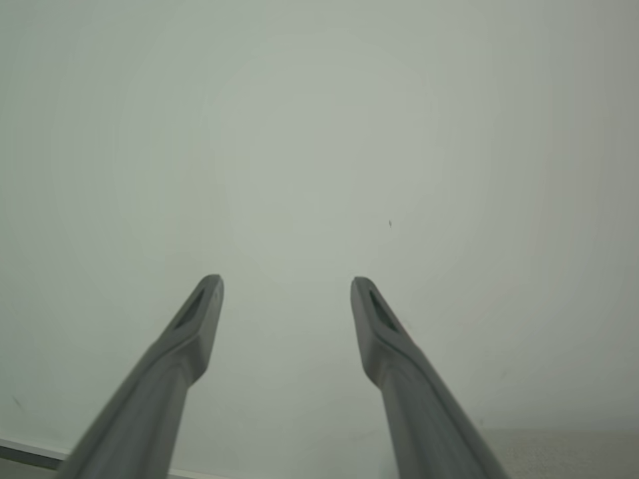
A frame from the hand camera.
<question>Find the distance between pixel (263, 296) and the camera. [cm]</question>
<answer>roughly 56.8 centimeters</answer>
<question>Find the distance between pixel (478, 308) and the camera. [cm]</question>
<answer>roughly 52.3 centimeters</answer>
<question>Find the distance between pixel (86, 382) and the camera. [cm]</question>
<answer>roughly 64.9 centimeters</answer>
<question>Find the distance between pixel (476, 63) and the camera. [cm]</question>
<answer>roughly 48.3 centimeters</answer>
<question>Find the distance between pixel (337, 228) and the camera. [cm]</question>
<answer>roughly 53.7 centimeters</answer>
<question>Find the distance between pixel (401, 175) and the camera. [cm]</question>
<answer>roughly 51.4 centimeters</answer>
